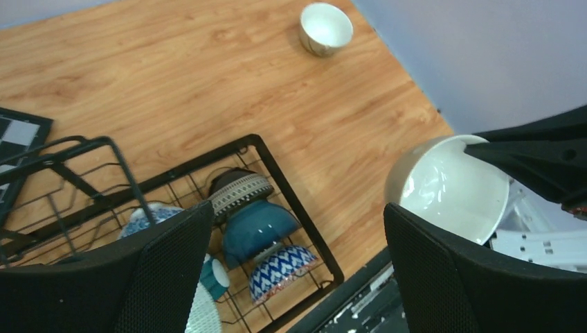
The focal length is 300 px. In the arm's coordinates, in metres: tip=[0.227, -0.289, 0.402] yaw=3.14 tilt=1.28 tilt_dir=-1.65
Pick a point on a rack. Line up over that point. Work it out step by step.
Rack: at (55, 234)
Going straight down, the gripper lands at: (246, 259)
Gap right in the image: about -0.266 m
Gap up in the image: about 0.031 m
Image right, in the arm's axes = (cos(yaw), sin(yaw)) = (cos(3.14), sin(3.14)) = (-1.000, 0.002)
Image up, in the arm's axes = (-sin(yaw), cos(yaw)) = (-0.002, -1.000)
Move = gap right * image right + gap up * image up = -0.266 * (-1.000, 0.002) + 0.031 * (-0.002, -1.000) = (0.266, -0.032) m
New position = tip + move = (0.227, -0.289) + (0.266, -0.032) = (0.493, -0.321) m
Distance to move = sqrt(0.266^2 + (-0.032)^2) = 0.268 m
Already lined up (within 0.02 m)? 0.268 >= 0.02, so no
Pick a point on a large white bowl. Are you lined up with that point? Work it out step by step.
Large white bowl: at (443, 184)
Going straight down, the gripper lands at: (246, 259)
Gap right in the image: about 0.175 m
Gap up in the image: about 0.064 m
Image right, in the arm's axes = (cos(yaw), sin(yaw)) = (cos(3.14), sin(3.14)) = (-1.000, 0.002)
Image up, in the arm's axes = (-sin(yaw), cos(yaw)) = (-0.002, -1.000)
Move = gap right * image right + gap up * image up = 0.175 * (-1.000, 0.002) + 0.064 * (-0.002, -1.000) = (-0.175, -0.064) m
New position = tip + move = (0.227, -0.289) + (-0.175, -0.064) = (0.052, -0.353) m
Distance to move = sqrt((-0.175)^2 + (-0.064)^2) = 0.186 m
Lined up (within 0.02 m)? 0.186 >= 0.02, so no
